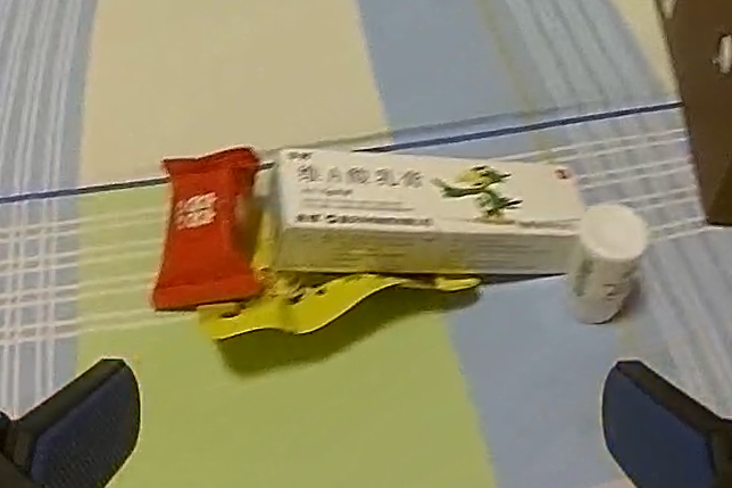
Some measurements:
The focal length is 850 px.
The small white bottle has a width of 0.03 m.
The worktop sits 0.44 m from the camera.
